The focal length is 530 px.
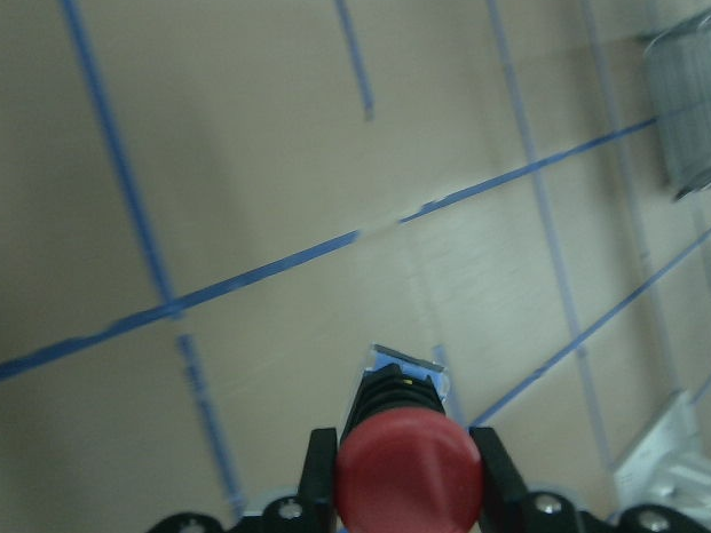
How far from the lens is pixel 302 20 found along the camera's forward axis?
1.607 ft

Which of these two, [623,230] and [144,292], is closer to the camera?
[144,292]

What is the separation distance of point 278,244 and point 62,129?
0.584 feet

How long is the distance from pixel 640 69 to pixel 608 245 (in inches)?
13.40

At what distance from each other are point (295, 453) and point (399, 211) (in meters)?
0.25

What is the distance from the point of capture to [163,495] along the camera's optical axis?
1.242ft

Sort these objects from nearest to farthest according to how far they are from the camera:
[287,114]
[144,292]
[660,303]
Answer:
[144,292], [287,114], [660,303]

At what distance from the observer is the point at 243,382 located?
0.42 m

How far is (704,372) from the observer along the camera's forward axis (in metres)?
0.95

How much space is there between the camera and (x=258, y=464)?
1.390 ft

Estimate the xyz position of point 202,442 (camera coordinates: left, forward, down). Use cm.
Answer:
(11.5, 39.9, 13.2)

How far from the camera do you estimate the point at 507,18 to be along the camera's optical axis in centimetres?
68.1

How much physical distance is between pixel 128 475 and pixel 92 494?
2.4 centimetres

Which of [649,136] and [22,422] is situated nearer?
[22,422]

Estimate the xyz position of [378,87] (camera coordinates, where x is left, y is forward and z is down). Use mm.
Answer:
(-23, 538, -181)

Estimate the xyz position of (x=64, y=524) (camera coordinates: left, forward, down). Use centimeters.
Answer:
(18.7, 34.1, 16.6)

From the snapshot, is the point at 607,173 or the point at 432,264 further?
the point at 607,173

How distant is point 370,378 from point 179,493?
0.937 ft

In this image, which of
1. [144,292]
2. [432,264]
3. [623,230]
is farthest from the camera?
[623,230]

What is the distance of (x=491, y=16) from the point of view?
66.1 cm

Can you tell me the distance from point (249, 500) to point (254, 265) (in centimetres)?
18.5

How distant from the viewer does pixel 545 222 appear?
690 millimetres

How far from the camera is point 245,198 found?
439 mm
